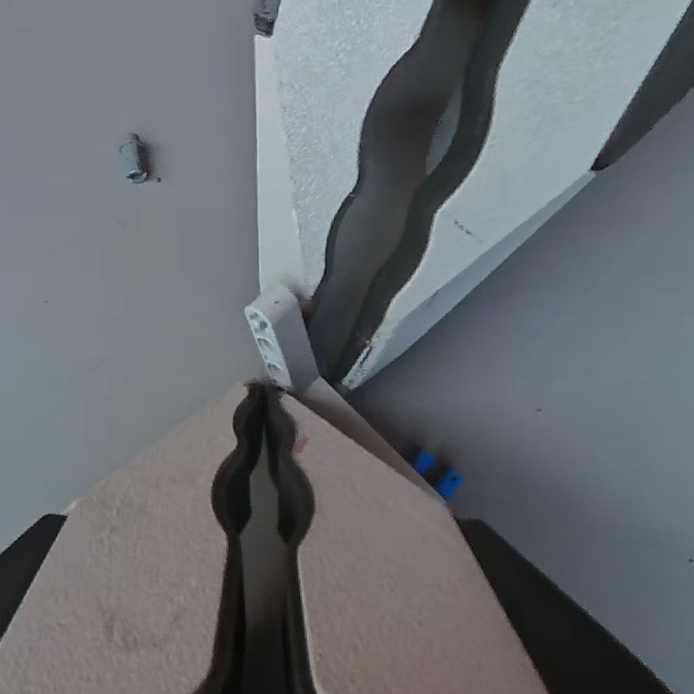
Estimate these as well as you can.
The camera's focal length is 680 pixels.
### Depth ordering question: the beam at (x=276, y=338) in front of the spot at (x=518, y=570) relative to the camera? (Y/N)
N

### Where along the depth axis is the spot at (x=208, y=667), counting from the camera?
approx. 0.068 metres

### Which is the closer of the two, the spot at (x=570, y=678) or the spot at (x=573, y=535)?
the spot at (x=570, y=678)

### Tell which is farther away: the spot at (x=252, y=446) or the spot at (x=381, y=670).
the spot at (x=252, y=446)

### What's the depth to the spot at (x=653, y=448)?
approx. 0.190 metres

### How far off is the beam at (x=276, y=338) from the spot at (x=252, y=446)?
approx. 0.024 metres

